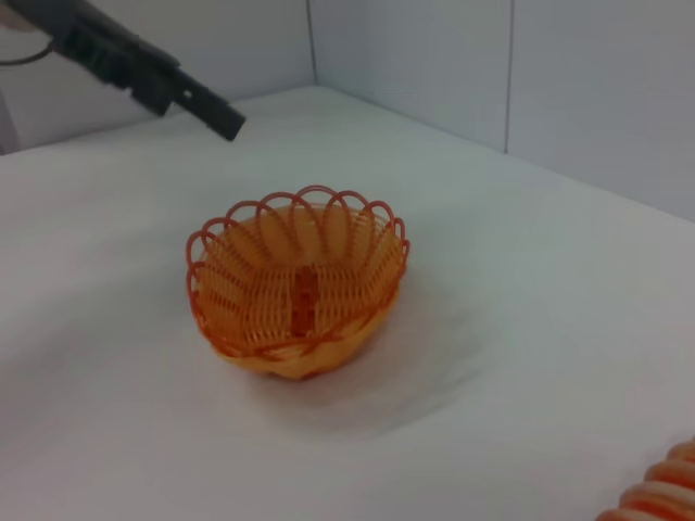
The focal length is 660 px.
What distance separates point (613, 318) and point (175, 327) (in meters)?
0.28

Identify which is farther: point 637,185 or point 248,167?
point 248,167

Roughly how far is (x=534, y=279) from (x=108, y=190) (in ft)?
1.46

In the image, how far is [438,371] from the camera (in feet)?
1.25

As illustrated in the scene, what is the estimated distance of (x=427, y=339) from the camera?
1.339 feet

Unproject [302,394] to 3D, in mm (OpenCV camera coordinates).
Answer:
(-30, 75, 373)

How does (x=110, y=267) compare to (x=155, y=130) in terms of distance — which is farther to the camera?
(x=155, y=130)

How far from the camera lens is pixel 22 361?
1.392 ft

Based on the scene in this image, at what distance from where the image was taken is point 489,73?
2.094 feet

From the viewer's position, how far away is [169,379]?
1.300 ft

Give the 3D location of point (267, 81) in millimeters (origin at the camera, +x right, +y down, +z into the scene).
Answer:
(-123, -255, 933)

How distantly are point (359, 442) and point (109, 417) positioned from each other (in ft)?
0.47

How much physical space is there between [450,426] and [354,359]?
3.07 inches

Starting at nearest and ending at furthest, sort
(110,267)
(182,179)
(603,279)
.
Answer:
1. (603,279)
2. (110,267)
3. (182,179)

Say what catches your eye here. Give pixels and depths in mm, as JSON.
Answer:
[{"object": "table", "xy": [217, 179], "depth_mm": 675}]

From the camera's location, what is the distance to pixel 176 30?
2.778ft

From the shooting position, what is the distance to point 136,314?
0.46 meters

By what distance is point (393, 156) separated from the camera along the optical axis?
68.8cm
